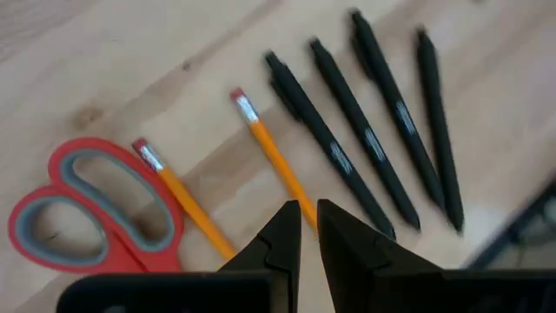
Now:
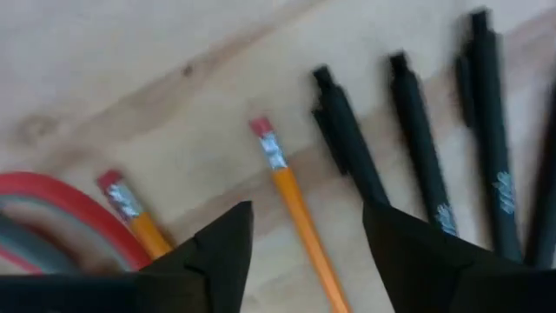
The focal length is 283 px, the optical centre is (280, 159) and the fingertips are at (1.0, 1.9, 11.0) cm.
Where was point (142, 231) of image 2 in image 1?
[167, 182]
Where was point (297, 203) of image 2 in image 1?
[272, 147]
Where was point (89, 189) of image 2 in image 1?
[129, 150]
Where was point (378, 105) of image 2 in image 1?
[310, 75]
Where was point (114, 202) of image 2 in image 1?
[146, 159]
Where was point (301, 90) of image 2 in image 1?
[260, 71]
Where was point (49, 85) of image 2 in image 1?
[90, 84]
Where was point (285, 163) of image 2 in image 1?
[258, 119]
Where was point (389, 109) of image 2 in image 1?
[318, 76]
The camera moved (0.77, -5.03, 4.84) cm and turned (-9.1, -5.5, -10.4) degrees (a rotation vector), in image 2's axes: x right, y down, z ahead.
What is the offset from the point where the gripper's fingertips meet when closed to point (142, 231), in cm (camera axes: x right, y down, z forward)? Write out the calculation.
Match in image 1: (167, 182)
Lens distortion: small
With the camera's turn undone = (167, 182) rotated by (9.1, 5.5, 10.4) degrees = (199, 119)
Disparity in y = 119 − 231 = -112 px
Pixels from centre = 119 − 159 = -40 px
Depth = (focal length × move down − pixels from centre × move ahead) / disparity = (283 × (-5.03) − (-40) × 4.84) / (-112) = (-1423.49 − (-193.6)) / (-112) = -1229.89 / (-112) = 11.0 cm
Right of the camera = (x − centre x) × depth / focal length = (142 − 280) × 11.0 / 283 = -5.4 cm
Down from the camera = (y − centre y) × depth / focal length = (231 − 159) × 11.0 / 283 = 2.8 cm
From the fingertips = (right, down, depth) − fingertips = (-5.4, 2.8, 11.0) − (1.0, 1.9, 11.0) = (-6.4, 0.9, 0.0) cm
Between the fingers? no
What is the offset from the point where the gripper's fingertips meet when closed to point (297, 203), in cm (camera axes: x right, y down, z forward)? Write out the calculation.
Match in image 1: (272, 147)
Lens distortion: small
With the camera's turn undone = (272, 147) rotated by (9.1, 5.5, 10.4) degrees = (306, 103)
Disparity in y = 103 − 203 = -100 px
Pixels from centre = 103 − 159 = -56 px
Depth = (focal length × move down − pixels from centre × move ahead) / disparity = (283 × (-5.03) − (-56) × 4.84) / (-100) = (-1423.49 − (-271.04)) / (-100) = -1152.45 / (-100) = 11.5 cm
Right of the camera = (x − centre x) × depth / focal length = (297 − 280) × 11.5 / 283 = 0.7 cm
Down from the camera = (y − centre y) × depth / focal length = (203 − 159) × 11.5 / 283 = 1.8 cm
From the fingertips = (right, down, depth) − fingertips = (0.7, 1.8, 11.5) − (1.0, 1.9, 11.0) = (-0.3, -0.1, 0.5) cm
Between the fingers? maybe
